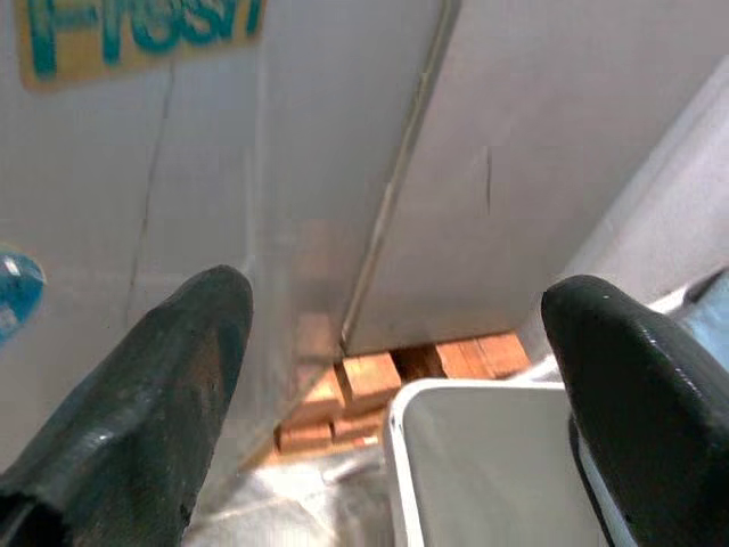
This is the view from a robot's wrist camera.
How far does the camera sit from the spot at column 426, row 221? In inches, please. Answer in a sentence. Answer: Along the camera's viewing axis, the spot at column 426, row 221 is 23.6 in out.
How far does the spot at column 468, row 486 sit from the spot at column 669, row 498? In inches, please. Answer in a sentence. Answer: The direct distance between the spot at column 669, row 498 and the spot at column 468, row 486 works out to 17.3 in.
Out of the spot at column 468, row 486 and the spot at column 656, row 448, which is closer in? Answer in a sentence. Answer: Between the spot at column 468, row 486 and the spot at column 656, row 448, the one that comes first in depth is the spot at column 656, row 448.
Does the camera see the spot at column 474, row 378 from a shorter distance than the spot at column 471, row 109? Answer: No.
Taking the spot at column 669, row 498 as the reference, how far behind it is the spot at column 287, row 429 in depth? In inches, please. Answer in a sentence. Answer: Subtracting the depth of the spot at column 669, row 498 from that of the spot at column 287, row 429 gives 29.1 in.
